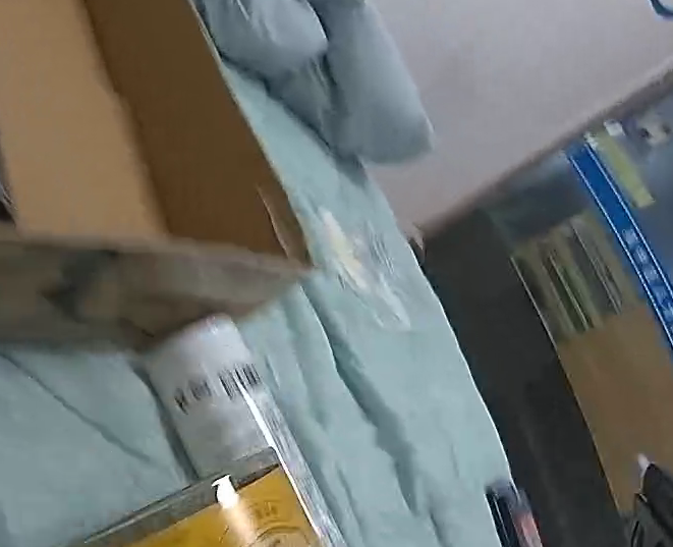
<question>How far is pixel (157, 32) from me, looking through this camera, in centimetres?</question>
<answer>Close to 37.1 centimetres.</answer>
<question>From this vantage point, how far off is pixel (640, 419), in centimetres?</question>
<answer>About 225.7 centimetres.</answer>
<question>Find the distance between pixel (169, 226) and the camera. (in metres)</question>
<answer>It's about 0.338 metres away.</answer>
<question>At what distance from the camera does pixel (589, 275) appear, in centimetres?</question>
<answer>The camera is 244.5 centimetres from pixel (589, 275).</answer>
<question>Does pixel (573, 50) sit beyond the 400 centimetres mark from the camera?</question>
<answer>No.</answer>
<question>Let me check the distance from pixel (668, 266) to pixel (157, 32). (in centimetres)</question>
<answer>Roughly 239.6 centimetres.</answer>
